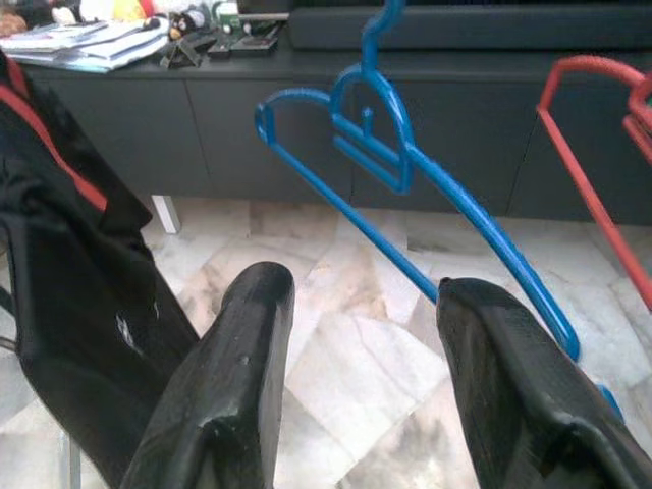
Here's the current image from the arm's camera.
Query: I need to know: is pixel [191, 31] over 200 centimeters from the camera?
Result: Nope.
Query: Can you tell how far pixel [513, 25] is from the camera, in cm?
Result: 87.4
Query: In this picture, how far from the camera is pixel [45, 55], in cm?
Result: 93.6
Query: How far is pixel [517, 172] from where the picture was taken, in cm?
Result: 93.4
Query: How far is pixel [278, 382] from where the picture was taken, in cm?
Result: 7.6
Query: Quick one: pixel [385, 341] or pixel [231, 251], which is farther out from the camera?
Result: pixel [231, 251]
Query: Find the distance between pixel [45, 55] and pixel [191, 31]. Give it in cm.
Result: 37.3
